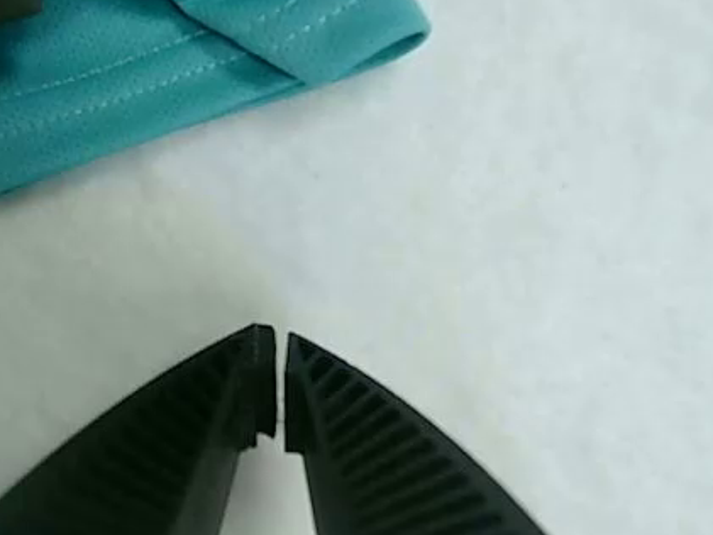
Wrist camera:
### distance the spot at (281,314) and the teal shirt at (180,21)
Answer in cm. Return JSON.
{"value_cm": 6.6}

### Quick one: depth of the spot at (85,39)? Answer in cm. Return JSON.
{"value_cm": 15.3}

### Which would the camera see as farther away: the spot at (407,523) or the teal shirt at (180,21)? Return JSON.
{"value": "teal shirt at (180,21)"}

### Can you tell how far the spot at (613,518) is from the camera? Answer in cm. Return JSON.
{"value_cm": 17.4}

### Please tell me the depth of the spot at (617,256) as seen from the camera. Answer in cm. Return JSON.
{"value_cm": 17.9}

